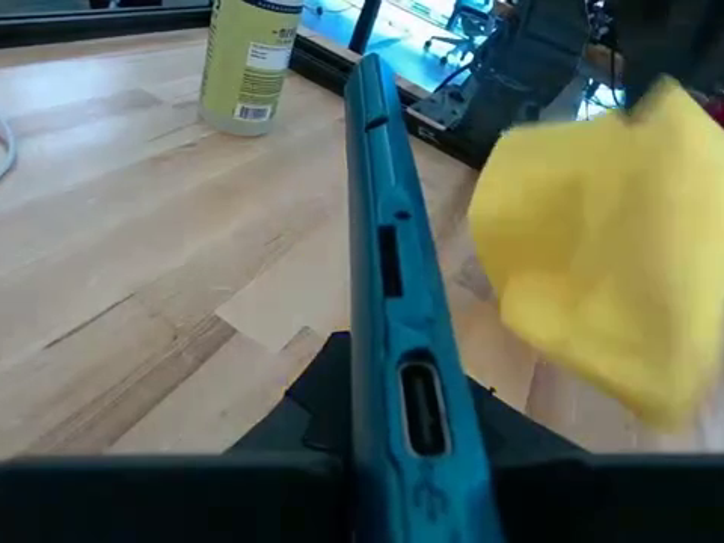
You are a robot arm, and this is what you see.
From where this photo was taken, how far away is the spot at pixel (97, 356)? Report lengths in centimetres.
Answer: about 23.0 cm
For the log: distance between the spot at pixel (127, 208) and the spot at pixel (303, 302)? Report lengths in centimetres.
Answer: about 13.4 cm
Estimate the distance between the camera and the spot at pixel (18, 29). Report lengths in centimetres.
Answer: about 42.5 cm
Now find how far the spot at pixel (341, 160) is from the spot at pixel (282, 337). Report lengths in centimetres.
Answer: about 25.2 cm
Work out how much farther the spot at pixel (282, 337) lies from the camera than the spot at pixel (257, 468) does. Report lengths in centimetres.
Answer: about 25.1 cm
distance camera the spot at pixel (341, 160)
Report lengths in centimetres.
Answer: about 48.7 cm
